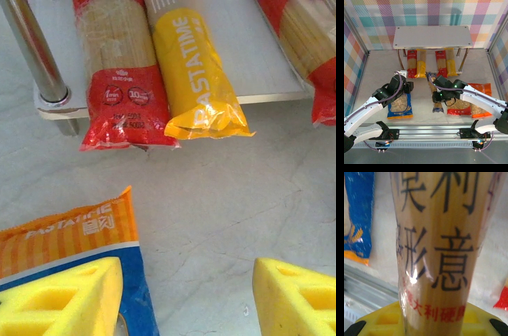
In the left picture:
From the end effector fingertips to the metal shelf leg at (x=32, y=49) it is 22.0 centimetres.
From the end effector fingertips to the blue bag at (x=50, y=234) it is 19.1 centimetres.
